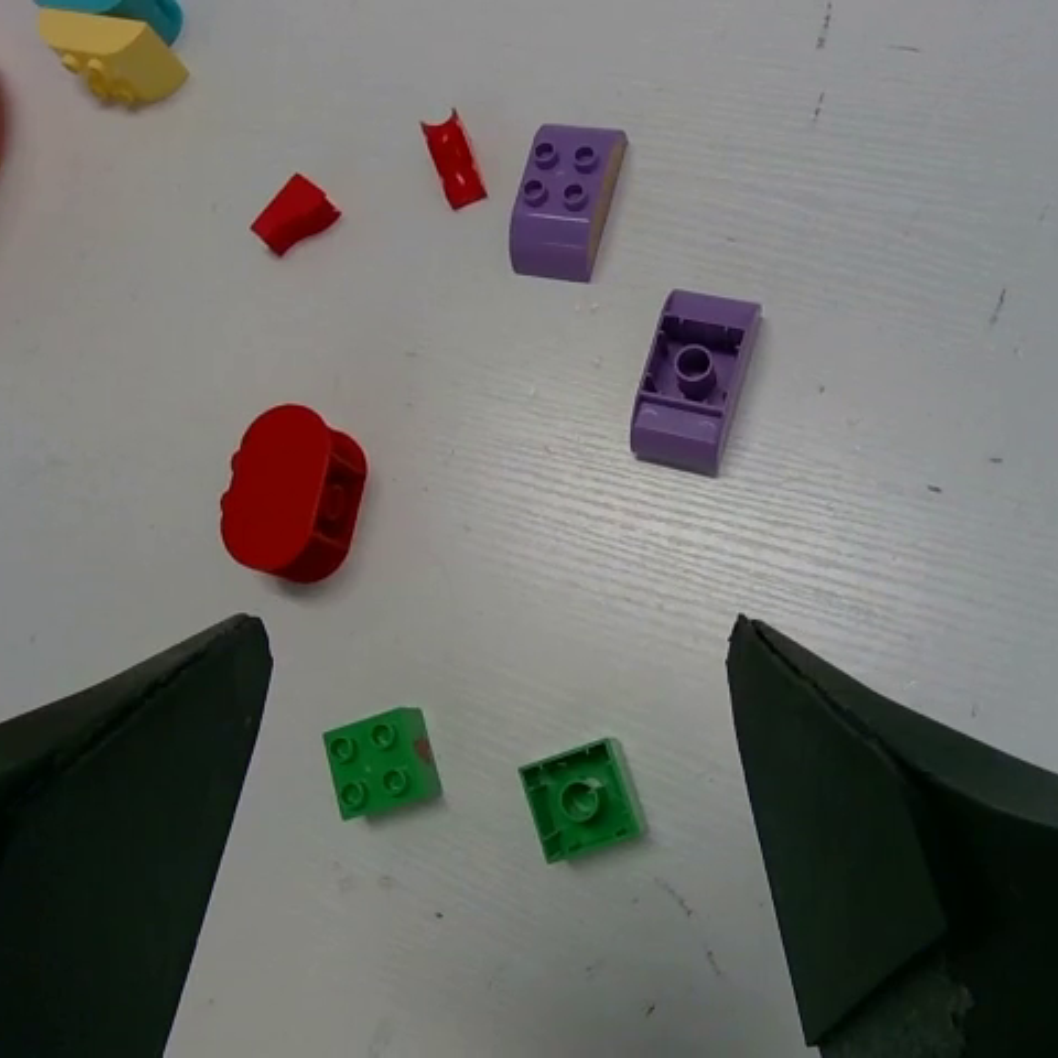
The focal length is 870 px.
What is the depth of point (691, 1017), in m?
0.28
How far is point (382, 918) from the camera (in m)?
0.31
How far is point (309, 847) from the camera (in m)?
0.32
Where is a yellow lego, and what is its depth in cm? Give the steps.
Pixel: (128, 67)
Opposite edges: (55, 52), (186, 69)
Apparent span = sqrt((186 - 55)^2 + (69 - 52)^2) = 132 px
Physical span: about 5.7 cm
Depth = focal length * physical span / apparent span = 870 * 5.7 / 132 = 37.6 cm
